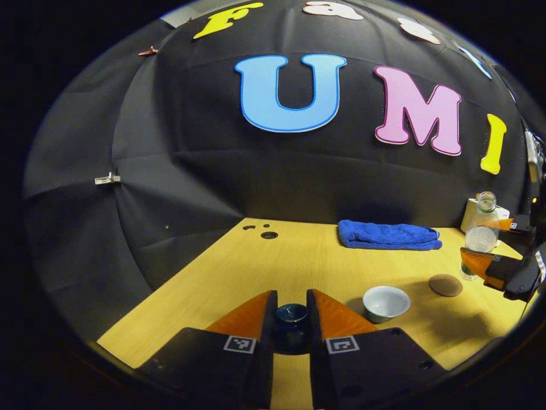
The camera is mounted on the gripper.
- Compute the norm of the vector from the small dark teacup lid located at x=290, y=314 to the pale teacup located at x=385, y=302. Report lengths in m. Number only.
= 0.235
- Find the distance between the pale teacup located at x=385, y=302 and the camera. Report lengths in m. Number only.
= 0.223
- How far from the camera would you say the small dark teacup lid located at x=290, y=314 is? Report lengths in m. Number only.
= 0.102
